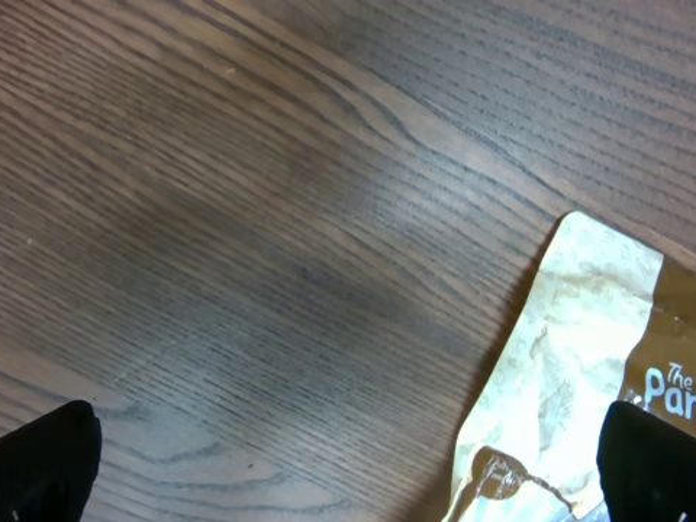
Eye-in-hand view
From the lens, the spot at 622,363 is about 17.9 centimeters away.
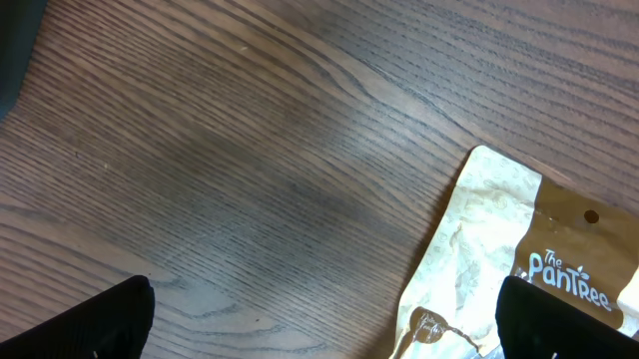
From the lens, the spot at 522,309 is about 8.0 centimeters away.
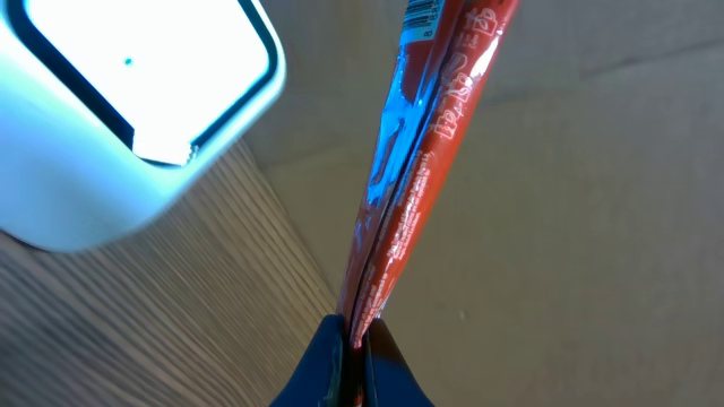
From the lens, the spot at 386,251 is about 7.9 centimeters away.
